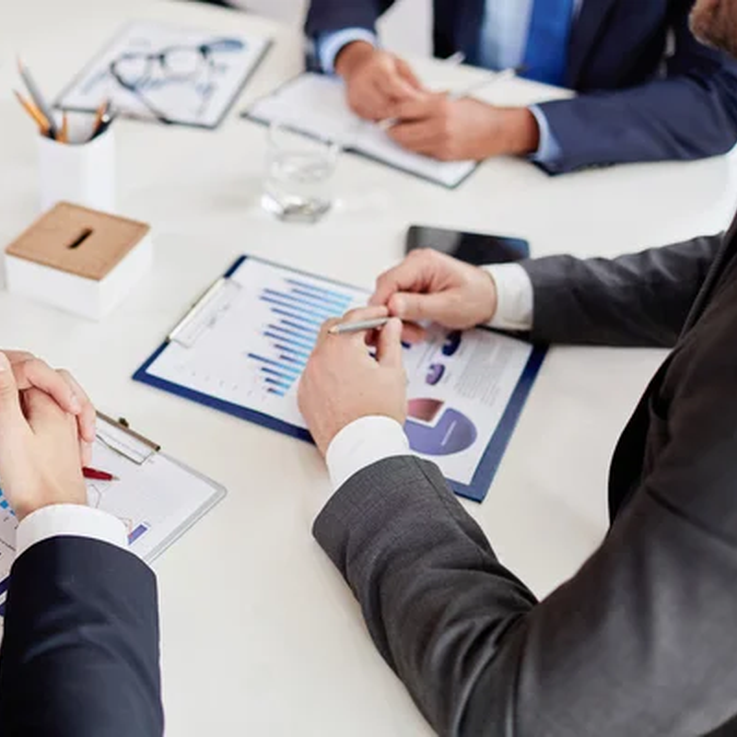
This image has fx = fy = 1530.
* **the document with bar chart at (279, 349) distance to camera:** 1.2 m.
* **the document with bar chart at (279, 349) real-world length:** 0.3 m.
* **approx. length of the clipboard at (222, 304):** 0.3 m.
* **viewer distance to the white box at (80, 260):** 1.3 m.
